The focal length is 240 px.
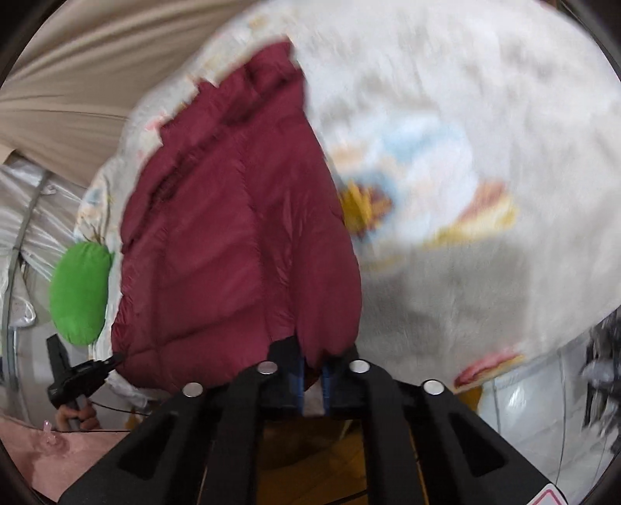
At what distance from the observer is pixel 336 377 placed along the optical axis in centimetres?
7.7

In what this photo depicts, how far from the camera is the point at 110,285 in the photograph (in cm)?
55.4

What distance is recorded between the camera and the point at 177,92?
51.4cm

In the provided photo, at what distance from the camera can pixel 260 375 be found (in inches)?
2.89

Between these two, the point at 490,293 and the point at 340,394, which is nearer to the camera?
the point at 340,394

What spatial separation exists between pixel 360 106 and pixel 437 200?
13.1 centimetres

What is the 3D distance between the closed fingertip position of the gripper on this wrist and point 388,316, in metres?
0.054

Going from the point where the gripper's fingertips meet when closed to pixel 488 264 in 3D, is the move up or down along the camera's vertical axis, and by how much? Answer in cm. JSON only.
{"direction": "up", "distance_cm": 3.5}

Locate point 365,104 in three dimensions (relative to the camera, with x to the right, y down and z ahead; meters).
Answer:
(0.056, -0.160, 0.202)

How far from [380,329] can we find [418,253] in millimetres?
56

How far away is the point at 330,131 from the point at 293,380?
217 mm

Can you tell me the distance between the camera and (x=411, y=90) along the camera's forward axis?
0.176 metres

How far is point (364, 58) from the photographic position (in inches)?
8.51

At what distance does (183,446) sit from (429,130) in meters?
0.241

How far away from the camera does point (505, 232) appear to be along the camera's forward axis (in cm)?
11.9

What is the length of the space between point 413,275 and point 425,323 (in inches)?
1.28

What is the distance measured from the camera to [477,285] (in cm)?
12.0

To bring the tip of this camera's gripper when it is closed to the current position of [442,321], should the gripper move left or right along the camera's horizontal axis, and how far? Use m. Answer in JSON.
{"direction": "right", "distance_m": 0.080}

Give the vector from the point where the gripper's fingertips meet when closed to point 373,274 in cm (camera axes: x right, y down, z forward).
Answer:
(4.2, -2.7, 3.3)

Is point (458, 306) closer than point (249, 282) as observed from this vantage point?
Yes

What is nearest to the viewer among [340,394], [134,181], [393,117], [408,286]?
[340,394]

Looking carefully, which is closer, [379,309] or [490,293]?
[490,293]

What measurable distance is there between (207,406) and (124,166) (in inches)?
36.87

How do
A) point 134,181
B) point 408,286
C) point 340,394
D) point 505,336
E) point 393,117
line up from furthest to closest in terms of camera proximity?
1. point 134,181
2. point 393,117
3. point 408,286
4. point 505,336
5. point 340,394

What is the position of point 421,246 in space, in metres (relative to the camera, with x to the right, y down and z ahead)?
(0.074, -0.010, 0.149)

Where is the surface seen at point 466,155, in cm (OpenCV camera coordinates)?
(12.1, -8.2, 14.4)

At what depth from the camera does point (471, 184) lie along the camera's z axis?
0.140 meters
